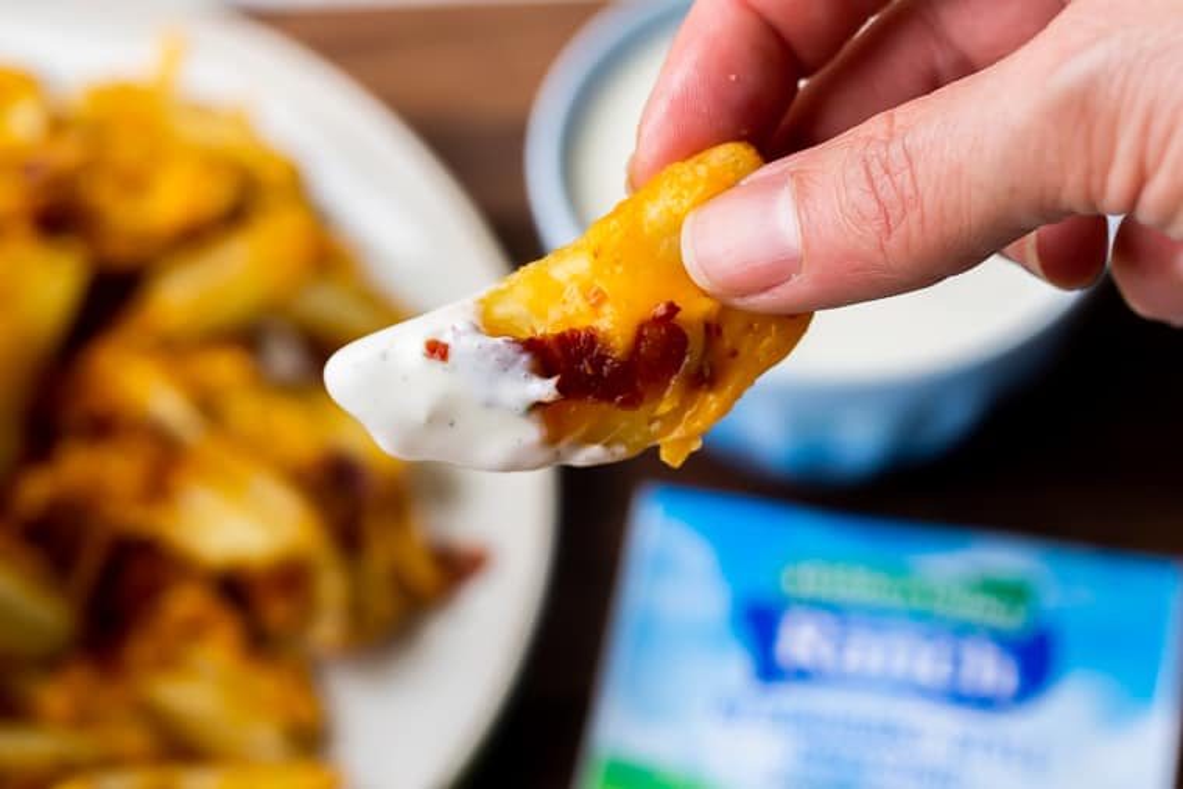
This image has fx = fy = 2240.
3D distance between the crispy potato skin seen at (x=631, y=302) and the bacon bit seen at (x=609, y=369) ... 0.8 cm
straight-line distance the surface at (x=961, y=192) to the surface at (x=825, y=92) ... 6.9 cm
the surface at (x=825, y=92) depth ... 31.0 cm
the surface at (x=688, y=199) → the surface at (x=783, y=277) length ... 1.5 cm
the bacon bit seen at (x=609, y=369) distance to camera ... 25.2 cm
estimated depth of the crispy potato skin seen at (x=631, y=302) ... 25.4 cm
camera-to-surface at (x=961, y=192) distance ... 24.4 cm
